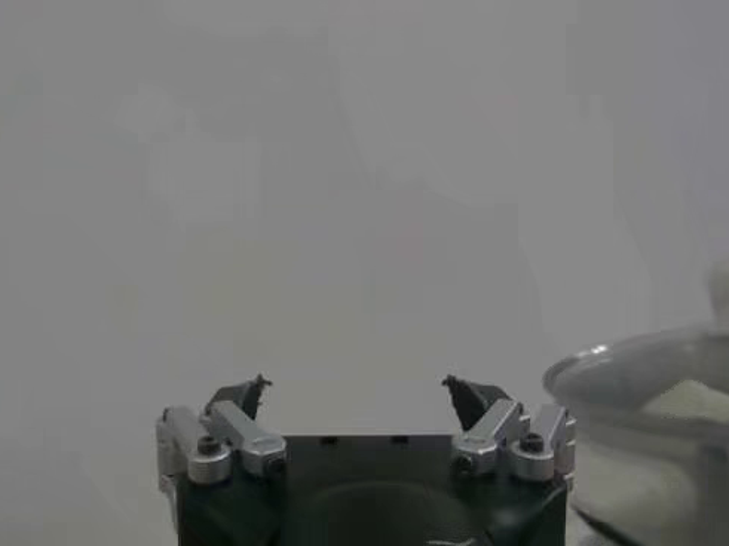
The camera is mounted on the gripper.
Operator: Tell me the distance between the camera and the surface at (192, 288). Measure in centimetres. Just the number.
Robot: 49.2
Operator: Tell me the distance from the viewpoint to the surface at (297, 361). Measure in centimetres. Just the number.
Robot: 51.1
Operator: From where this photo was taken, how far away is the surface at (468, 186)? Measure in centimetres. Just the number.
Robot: 53.4
